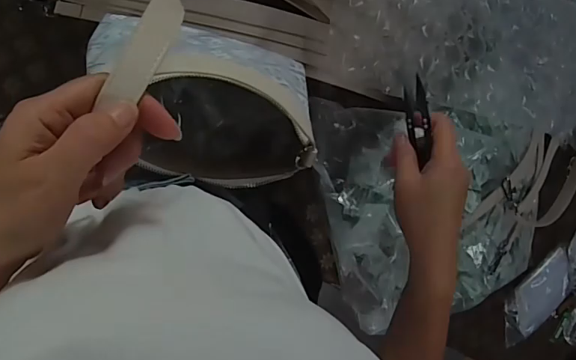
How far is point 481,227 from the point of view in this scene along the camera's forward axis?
56.8cm

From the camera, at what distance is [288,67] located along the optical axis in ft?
1.456

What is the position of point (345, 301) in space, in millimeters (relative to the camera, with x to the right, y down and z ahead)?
(76, 147, 563)

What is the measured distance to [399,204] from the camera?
1.188 feet

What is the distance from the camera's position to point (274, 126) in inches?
15.89

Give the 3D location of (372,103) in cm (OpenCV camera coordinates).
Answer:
(10.5, -9.2, 54.9)

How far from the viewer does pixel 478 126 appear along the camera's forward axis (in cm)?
52.6

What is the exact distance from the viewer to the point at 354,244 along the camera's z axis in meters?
0.561

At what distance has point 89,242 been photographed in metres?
0.247

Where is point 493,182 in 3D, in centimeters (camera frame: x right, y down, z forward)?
(27.1, -0.5, 55.4)

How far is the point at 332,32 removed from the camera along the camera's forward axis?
1.651 ft

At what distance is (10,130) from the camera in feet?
0.579
